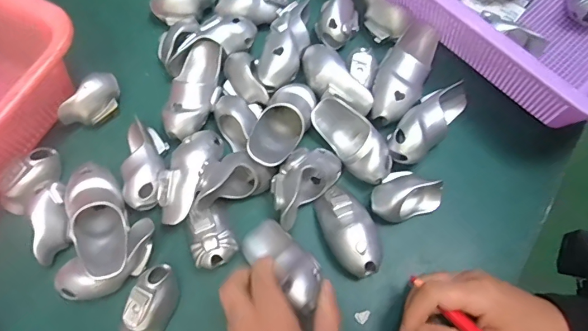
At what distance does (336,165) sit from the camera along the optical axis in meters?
0.349

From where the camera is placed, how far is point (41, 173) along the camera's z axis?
0.357 m

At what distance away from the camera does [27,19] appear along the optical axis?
332mm

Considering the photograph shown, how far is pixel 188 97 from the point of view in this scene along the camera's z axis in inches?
14.28

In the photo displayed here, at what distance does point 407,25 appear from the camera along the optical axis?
15.51 inches

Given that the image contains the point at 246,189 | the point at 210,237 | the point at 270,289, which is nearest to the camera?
the point at 270,289

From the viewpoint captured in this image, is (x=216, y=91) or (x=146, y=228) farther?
(x=216, y=91)

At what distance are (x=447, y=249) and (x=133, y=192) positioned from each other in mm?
255

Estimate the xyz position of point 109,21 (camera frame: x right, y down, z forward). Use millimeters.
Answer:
(-183, -143, 431)

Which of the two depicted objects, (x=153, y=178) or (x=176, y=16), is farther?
(x=176, y=16)

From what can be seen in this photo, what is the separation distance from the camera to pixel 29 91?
1.002 feet

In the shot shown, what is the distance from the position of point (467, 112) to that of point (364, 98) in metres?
0.097

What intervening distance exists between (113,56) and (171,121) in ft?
0.399

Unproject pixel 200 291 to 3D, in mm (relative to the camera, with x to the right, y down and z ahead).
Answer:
(-76, 102, 351)

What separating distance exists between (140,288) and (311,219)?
140 mm

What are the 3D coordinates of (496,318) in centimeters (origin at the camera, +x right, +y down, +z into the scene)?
(12.9, 9.7, 27.4)

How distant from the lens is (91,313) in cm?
32.7

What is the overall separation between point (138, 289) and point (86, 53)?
0.799 feet

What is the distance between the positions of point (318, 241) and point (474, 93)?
7.65 inches

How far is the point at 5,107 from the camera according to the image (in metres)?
0.300

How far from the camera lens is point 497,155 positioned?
1.240ft

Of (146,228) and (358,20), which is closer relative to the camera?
(146,228)

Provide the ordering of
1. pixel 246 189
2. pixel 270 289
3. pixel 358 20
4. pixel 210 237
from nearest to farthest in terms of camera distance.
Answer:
pixel 270 289 < pixel 210 237 < pixel 246 189 < pixel 358 20
